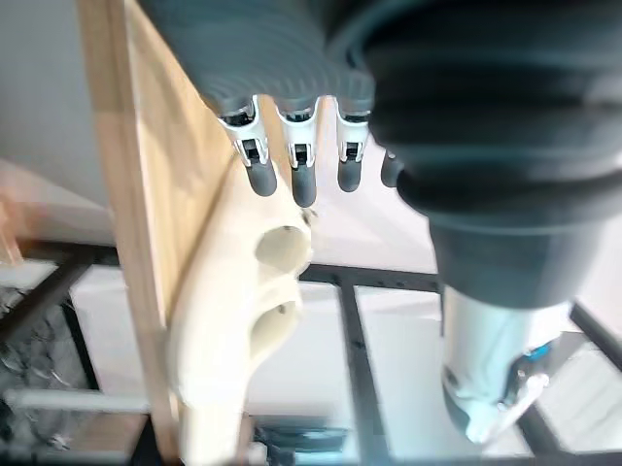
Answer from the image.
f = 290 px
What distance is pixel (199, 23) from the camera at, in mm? around 51mm
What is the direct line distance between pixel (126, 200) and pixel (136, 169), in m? around 0.011m
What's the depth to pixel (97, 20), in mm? around 67mm
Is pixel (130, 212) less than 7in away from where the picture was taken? yes
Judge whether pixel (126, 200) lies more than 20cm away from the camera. no
